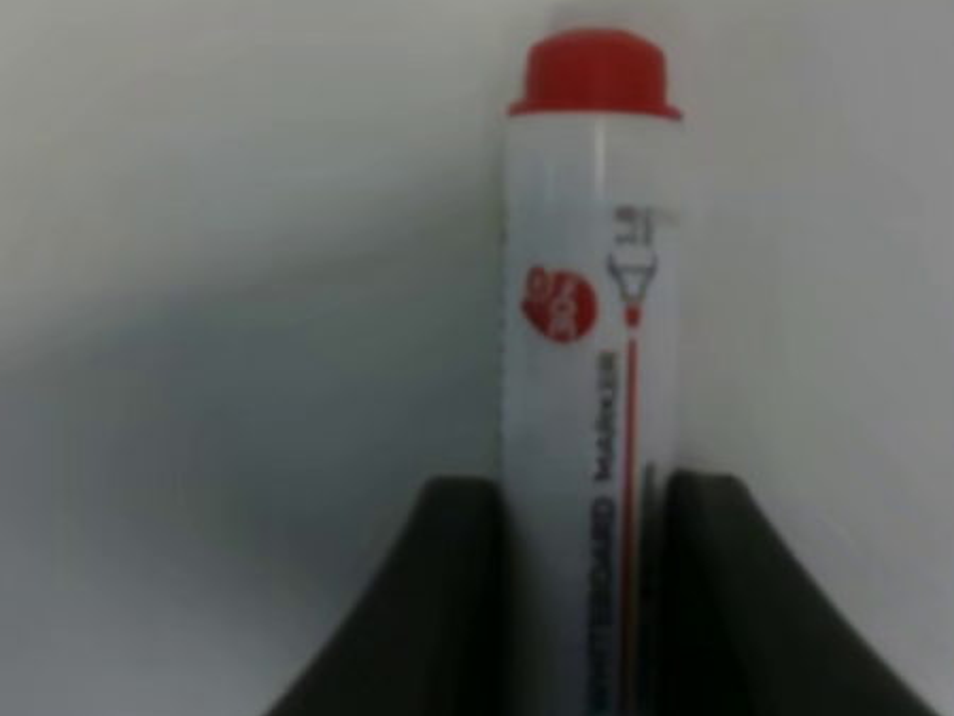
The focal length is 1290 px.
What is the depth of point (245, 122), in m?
0.120
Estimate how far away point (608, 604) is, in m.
0.106
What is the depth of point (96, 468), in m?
0.119
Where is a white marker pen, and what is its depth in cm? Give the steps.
Pixel: (583, 358)
Edges: (502, 393), (675, 395)
Size in the image = sqrt((675 - 502)**2 + (395 - 393)**2) = 173 px
Real size ~ 1.5 cm
Depth = focal length * real size / size in the image = 1290 * 1.5 / 173 = 11.2 cm
